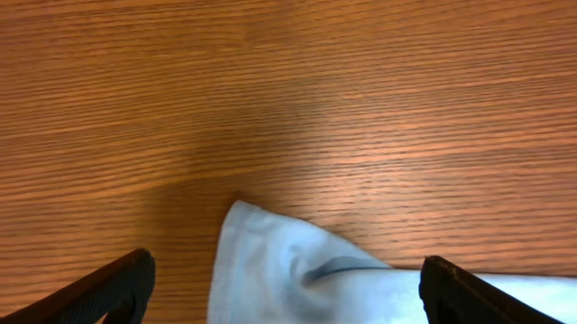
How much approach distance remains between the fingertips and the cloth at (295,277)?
0.056 m

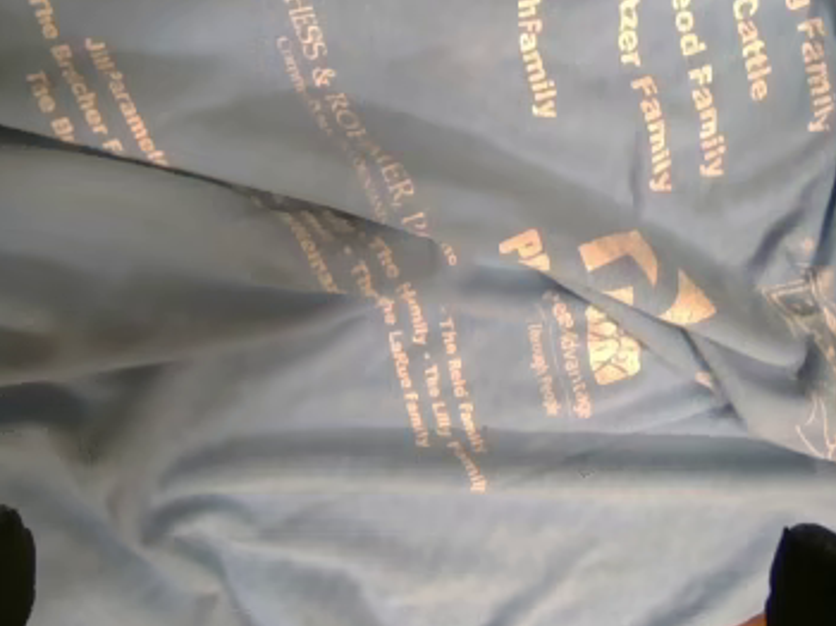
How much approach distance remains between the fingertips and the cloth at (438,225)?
0.151 m

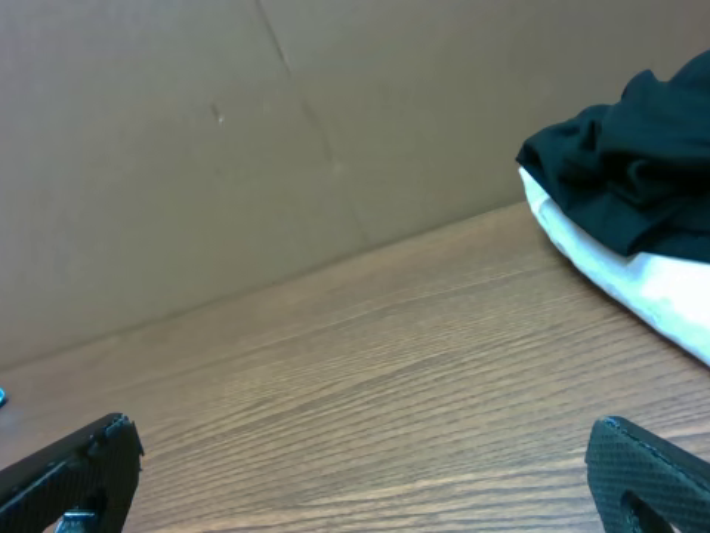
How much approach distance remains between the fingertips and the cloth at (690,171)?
0.206 m

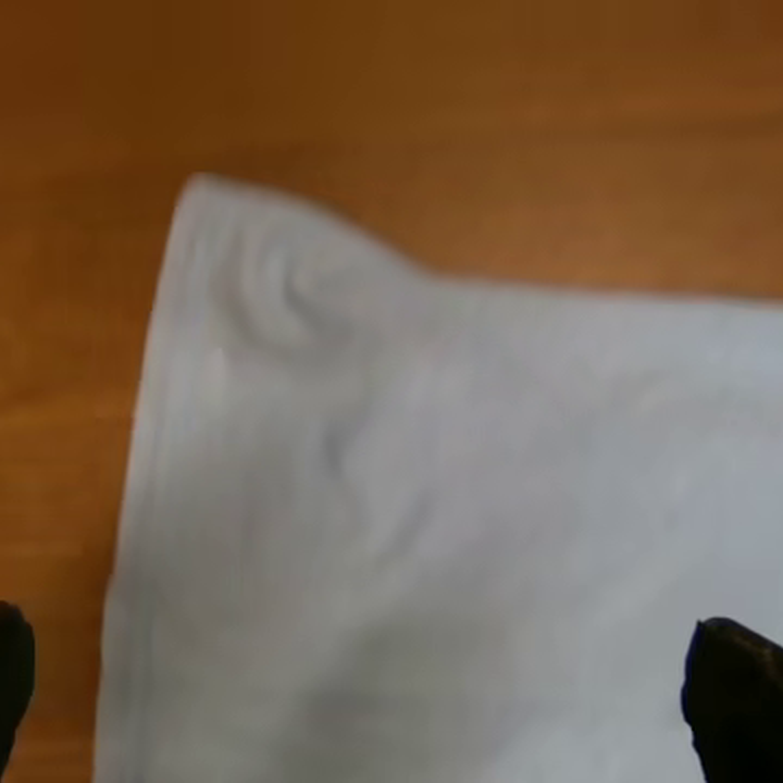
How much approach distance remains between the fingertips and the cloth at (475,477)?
0.132 m

